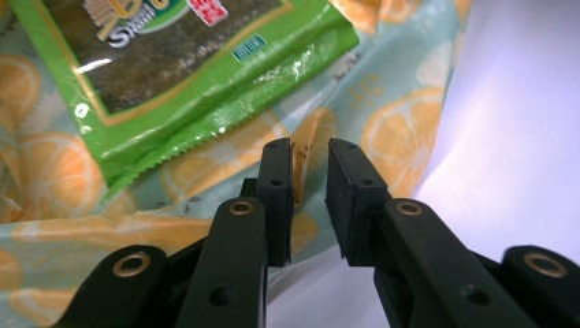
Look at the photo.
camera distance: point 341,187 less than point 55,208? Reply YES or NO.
YES.
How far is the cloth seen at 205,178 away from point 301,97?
~5.0 cm.
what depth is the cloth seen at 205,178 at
~11.7 cm.
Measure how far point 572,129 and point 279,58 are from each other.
~12.7 cm.
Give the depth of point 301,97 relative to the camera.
~12.2 cm.
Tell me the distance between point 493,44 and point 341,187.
~11.3 cm.
